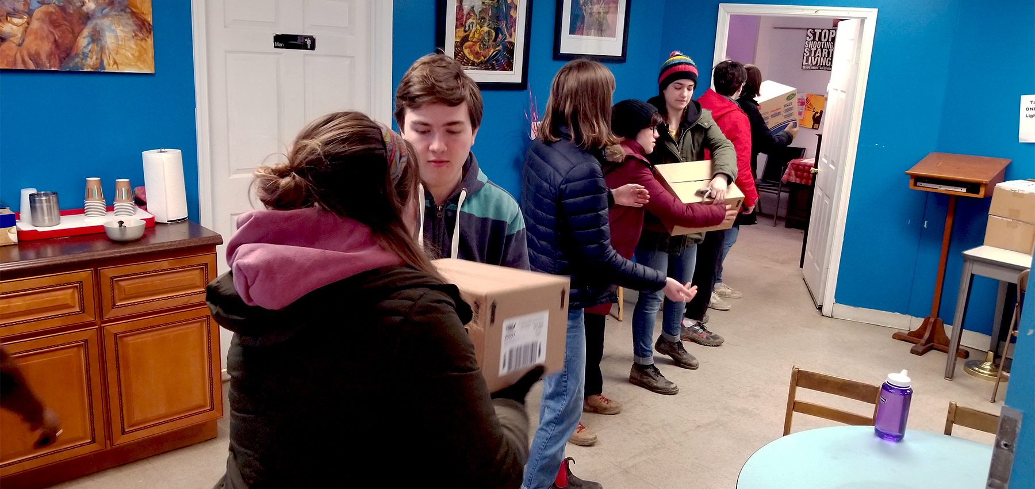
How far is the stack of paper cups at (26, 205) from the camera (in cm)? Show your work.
Edge pixels: (29, 188), (24, 222)
Actual span parallel to the image plane ≈ 13.5 cm
Apparent span = √((29 − 24)² + (222 − 188)²) = 34 px
Focal length ≈ 750 px
Depth = focal length × actual span ÷ apparent span = 750 × 13.5 ÷ 34 = 297.8 cm
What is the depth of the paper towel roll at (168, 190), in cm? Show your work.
Edge pixels: (160, 148), (168, 222)
Actual span parallel to the image plane ≈ 31.3 cm
Apparent span = √((168 − 160)² + (222 − 148)²) = 74 px
Depth = focal length × actual span ÷ apparent span = 750 × 31.3 ÷ 74 = 317.2 cm
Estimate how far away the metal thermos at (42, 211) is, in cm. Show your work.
Edge pixels: (44, 191), (44, 227)
Actual span parallel to the image plane ≈ 13.5 cm
Apparent span = 227 − 191 = 36 px
Depth = focal length × actual span ÷ apparent span = 750 × 13.5 ÷ 36 = 281.2 cm
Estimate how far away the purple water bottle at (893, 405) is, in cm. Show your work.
Edge pixels: (903, 369), (890, 441)
Actual span parallel to the image plane ≈ 18.8 cm
Apparent span = √((903 − 890)² + (441 − 369)²) = 73 px
Depth = focal length × actual span ÷ apparent span = 750 × 18.8 ÷ 73 = 193.2 cm
